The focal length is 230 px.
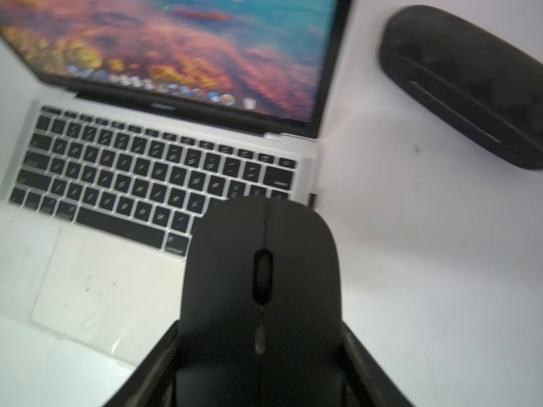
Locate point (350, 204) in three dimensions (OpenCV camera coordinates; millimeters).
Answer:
(66, 0, 201)

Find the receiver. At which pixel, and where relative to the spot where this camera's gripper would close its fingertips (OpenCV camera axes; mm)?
[313, 199], offset (42, -53, 106)

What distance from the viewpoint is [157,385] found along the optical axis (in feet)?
0.222

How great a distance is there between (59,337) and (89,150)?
0.167 m

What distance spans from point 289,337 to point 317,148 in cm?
16.4

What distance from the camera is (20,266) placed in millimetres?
205

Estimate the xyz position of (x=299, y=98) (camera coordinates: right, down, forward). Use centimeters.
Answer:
(2.0, -7.3, 17.1)

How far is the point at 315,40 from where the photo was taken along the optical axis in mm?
135

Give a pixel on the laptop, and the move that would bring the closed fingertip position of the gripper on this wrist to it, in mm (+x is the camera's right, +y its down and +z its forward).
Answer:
(154, 183), offset (-104, -68, 112)

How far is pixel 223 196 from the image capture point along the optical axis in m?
0.203

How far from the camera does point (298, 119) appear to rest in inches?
7.35

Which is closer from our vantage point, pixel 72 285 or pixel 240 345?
pixel 240 345

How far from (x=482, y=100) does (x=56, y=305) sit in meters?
0.386

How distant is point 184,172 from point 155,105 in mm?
69

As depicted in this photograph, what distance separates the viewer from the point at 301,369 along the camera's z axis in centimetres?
7.1

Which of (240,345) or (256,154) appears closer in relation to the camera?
(240,345)

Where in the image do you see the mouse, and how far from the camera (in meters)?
(261, 254), 0.077 meters

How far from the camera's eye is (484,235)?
0.194 meters

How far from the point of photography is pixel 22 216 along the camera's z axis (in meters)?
0.211

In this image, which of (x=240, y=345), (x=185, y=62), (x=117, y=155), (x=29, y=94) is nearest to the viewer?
(x=240, y=345)
